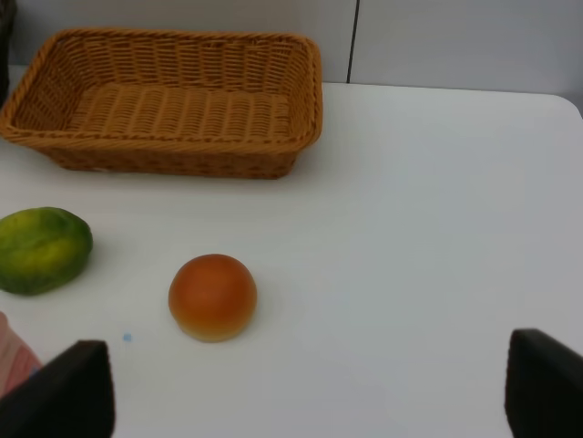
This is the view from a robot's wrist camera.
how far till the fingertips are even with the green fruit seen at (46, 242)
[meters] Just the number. 0.278
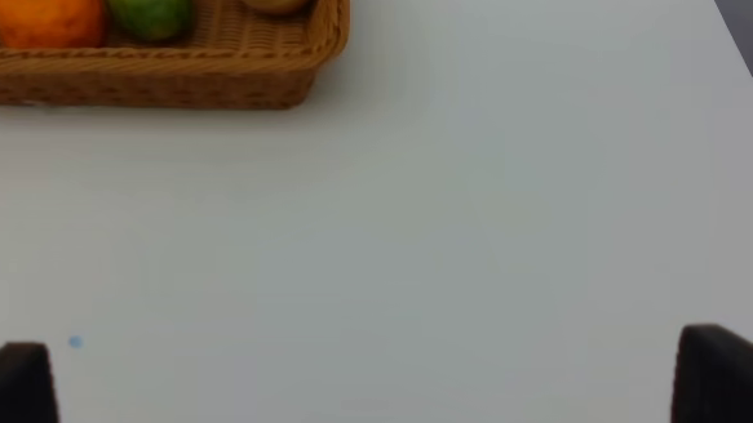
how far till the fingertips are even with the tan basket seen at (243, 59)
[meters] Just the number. 0.364
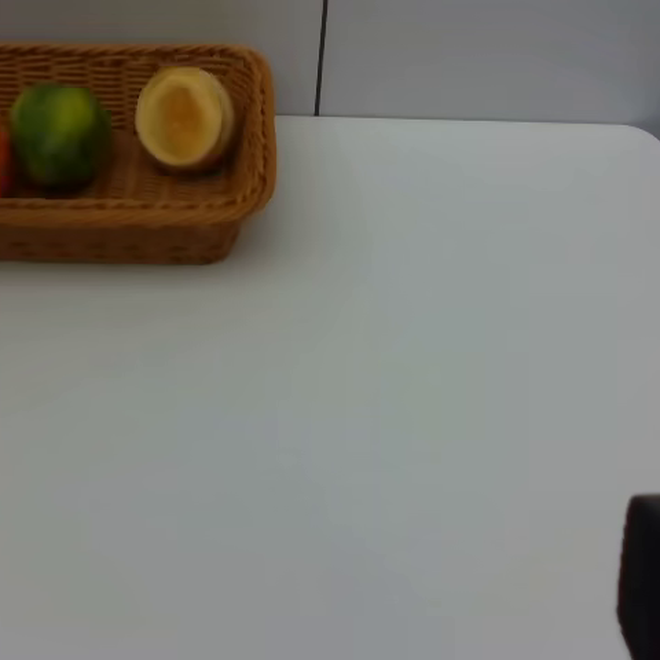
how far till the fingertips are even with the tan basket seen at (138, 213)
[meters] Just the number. 0.362
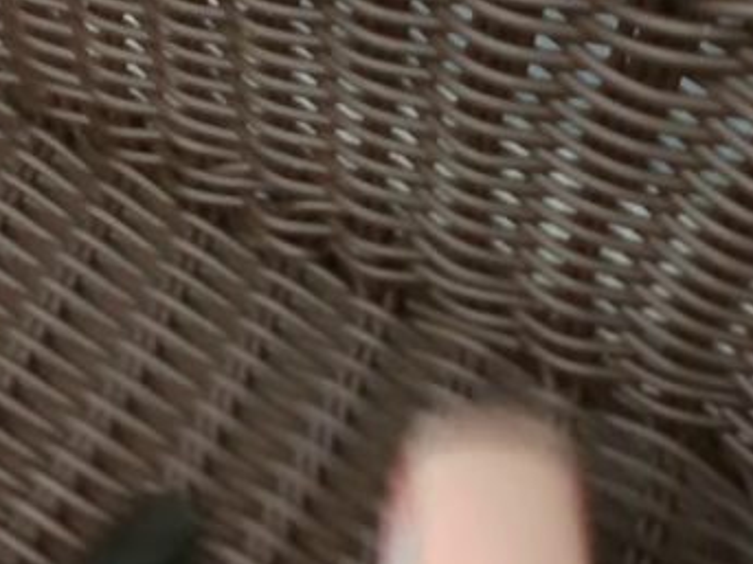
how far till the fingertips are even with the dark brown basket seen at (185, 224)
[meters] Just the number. 0.141
